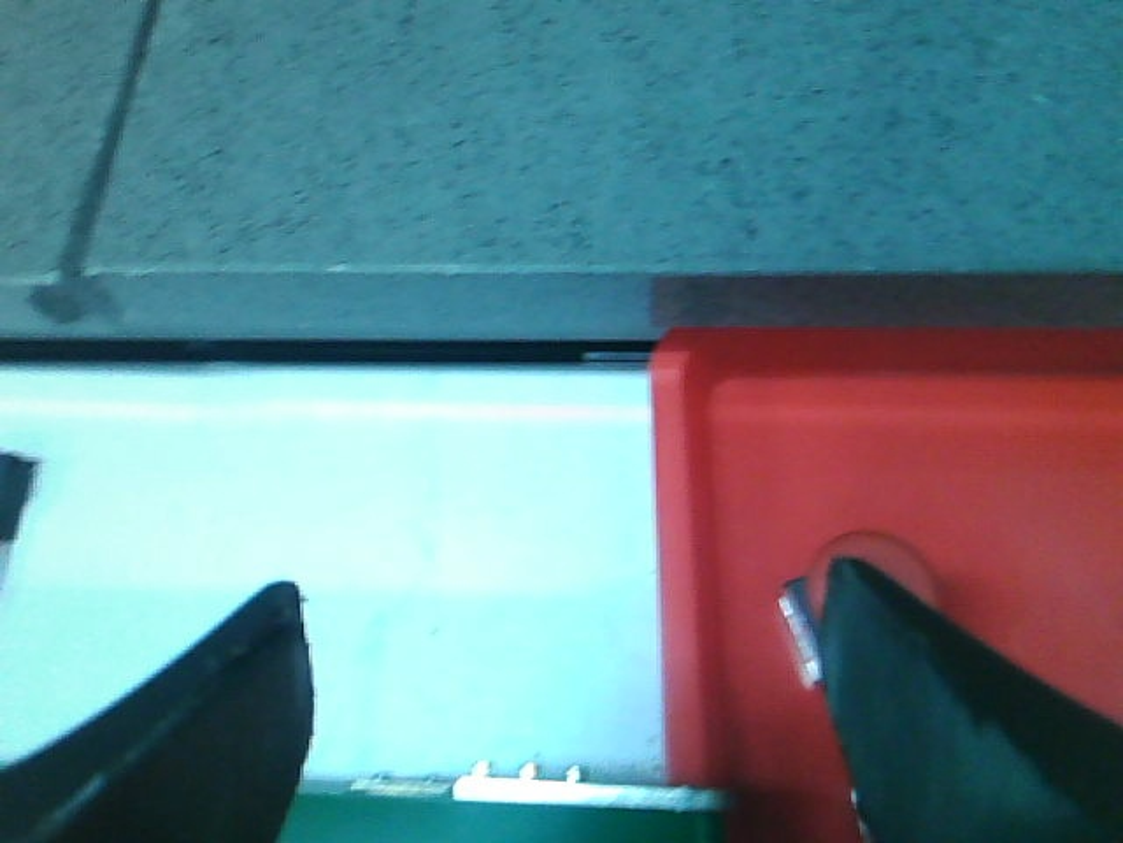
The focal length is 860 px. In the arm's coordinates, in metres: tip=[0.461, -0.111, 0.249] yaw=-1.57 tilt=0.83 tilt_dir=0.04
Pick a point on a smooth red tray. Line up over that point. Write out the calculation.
Smooth red tray: at (965, 443)
Spot straight below the gripper: (606, 769)
Offset right in the picture ≈ 0.149 m
Offset up in the picture ≈ 0.117 m
Picture right, in the arm's axes = (cos(yaw), sin(yaw)) = (cos(-1.57), sin(-1.57)) = (0.001, -1.000)
Picture up, in the arm's axes = (-sin(yaw), cos(yaw)) = (1.000, 0.001)
Move = offset right · picture right + offset up · picture up = 0.149 · (0.001, -1.000) + 0.117 · (1.000, 0.001) = (0.117, -0.149) m
Target = tip + move = (0.461, -0.111) + (0.117, -0.149) = (0.578, -0.260) m
Length of the move = √(0.117² + (-0.149)²) = 0.189 m
Lined up to begin with (within 0.02 m)? 0.189 ≥ 0.02, so no
